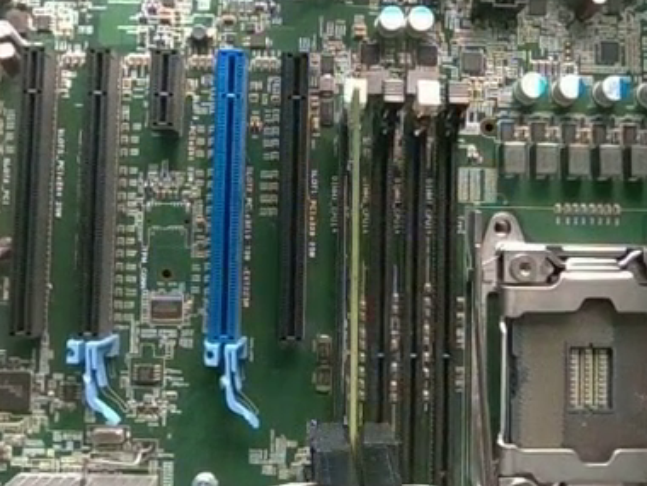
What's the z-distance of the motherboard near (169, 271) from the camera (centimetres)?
~21.3 cm.
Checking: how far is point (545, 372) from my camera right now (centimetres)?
~21.5 cm.
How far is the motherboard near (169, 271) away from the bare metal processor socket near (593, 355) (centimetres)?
~13.7 cm.
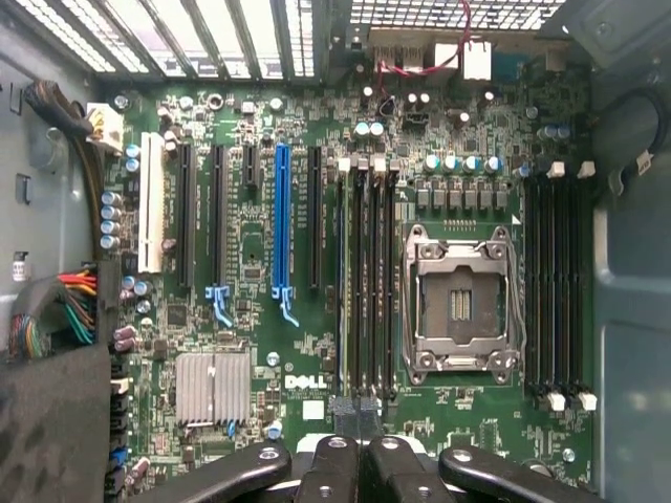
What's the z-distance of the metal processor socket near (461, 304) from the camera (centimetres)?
~26.9 cm.
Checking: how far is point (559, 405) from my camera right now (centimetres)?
~25.2 cm.
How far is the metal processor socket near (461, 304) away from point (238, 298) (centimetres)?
~14.5 cm.
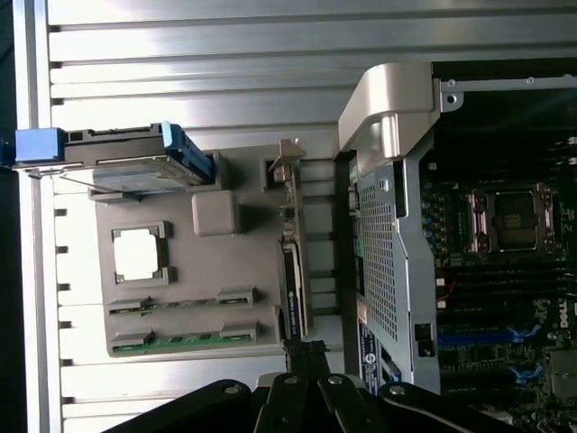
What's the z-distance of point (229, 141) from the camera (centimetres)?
~38.3 cm.
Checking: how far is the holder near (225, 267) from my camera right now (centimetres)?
~37.0 cm.
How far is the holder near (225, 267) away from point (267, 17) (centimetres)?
~27.6 cm.
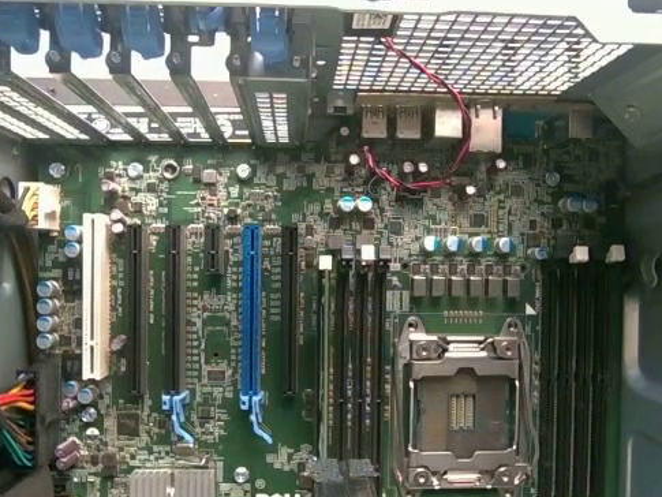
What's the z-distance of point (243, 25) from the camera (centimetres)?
~18.1 cm.
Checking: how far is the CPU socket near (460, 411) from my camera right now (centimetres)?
~29.4 cm.
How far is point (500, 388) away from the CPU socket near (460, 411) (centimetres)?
~2.5 cm.
